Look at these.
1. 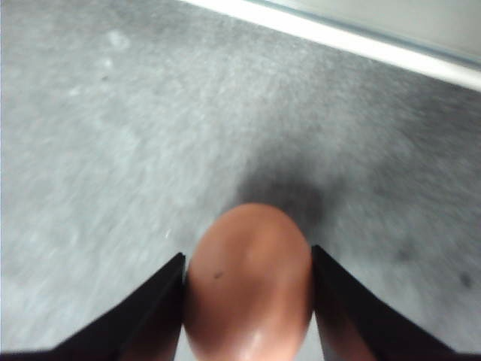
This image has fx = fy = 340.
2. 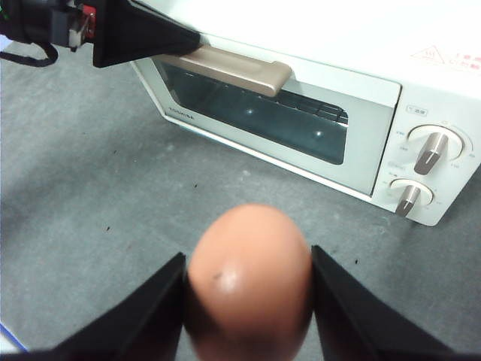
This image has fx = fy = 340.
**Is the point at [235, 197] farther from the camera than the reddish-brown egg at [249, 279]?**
yes

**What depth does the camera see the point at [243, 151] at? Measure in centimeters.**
about 42.9 centimeters

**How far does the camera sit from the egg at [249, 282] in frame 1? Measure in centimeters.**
about 9.0 centimeters

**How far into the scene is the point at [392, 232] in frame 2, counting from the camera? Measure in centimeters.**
about 36.8 centimeters

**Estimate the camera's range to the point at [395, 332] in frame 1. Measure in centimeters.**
about 7.1 centimeters

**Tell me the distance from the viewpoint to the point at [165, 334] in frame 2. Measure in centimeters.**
about 9.2 centimeters

